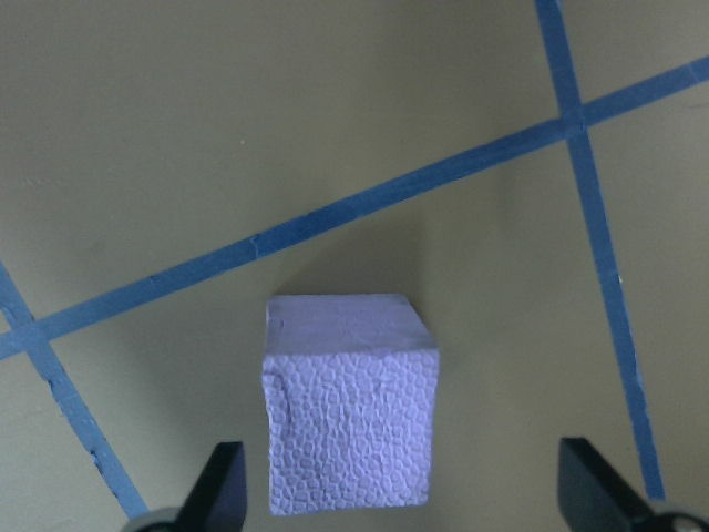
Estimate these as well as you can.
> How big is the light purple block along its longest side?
approximately 8.0 centimeters
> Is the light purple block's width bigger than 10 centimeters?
no
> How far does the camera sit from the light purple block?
approximately 16.3 centimeters
